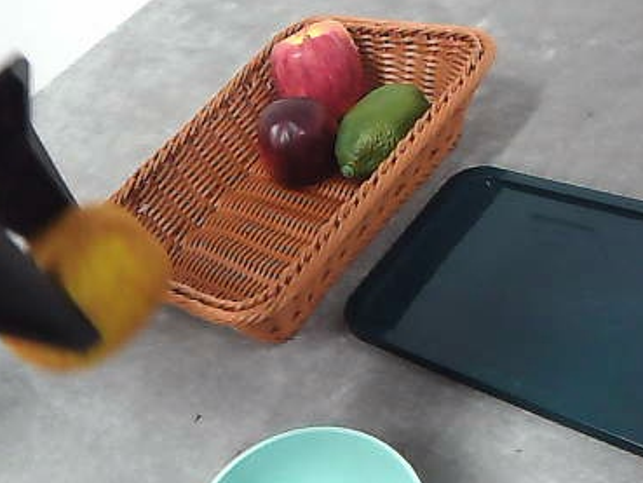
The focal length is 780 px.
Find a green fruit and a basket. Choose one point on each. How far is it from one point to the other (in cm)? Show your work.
Green fruit: at (387, 112), depth ≈ 53.5 cm
Basket: at (260, 248), depth ≈ 56.7 cm
Offset in the image plane ≈ 12.4 cm
Depth offset = 56.7 − 53.5 = 3.2 cm
Straight-line distance = √(offset in the image plane² + depth offset²) = √(12.4² + 3.2²) = 12.8 cm
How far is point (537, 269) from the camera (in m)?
0.484
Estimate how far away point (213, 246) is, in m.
0.586
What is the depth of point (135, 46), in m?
0.856
